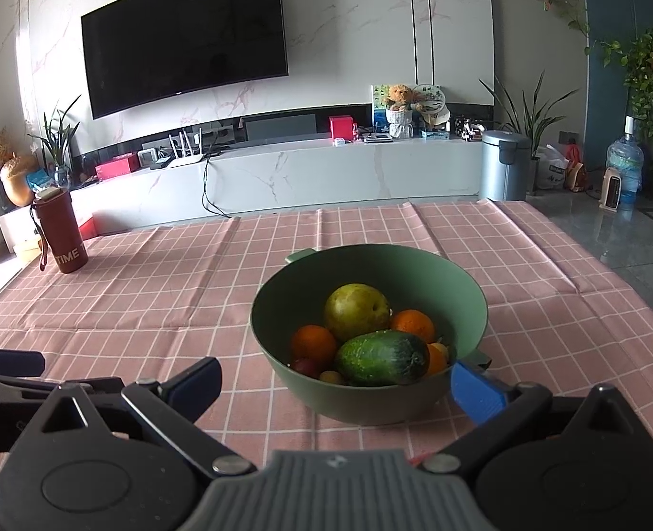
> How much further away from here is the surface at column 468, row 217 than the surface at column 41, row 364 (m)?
about 0.42 meters
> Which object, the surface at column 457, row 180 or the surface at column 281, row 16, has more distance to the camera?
the surface at column 457, row 180
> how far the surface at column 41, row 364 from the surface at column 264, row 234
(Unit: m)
about 0.46 meters
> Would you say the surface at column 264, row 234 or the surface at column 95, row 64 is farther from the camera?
the surface at column 95, row 64
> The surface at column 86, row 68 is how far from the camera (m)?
about 1.51 meters
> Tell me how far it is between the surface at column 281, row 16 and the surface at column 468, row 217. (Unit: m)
about 1.55 meters
